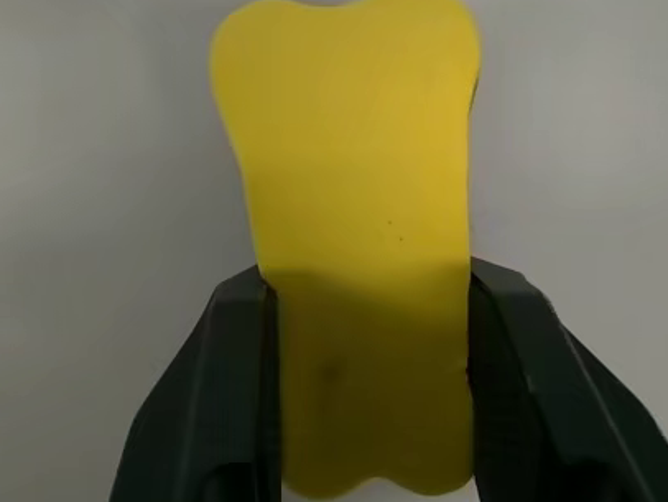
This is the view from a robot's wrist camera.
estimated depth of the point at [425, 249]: 8.5 cm
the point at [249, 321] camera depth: 7.6 cm
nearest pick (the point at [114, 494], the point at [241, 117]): The point at [114, 494]
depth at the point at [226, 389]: 6.7 cm
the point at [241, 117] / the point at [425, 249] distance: 3.0 cm
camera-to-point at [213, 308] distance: 7.9 cm
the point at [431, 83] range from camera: 8.5 cm
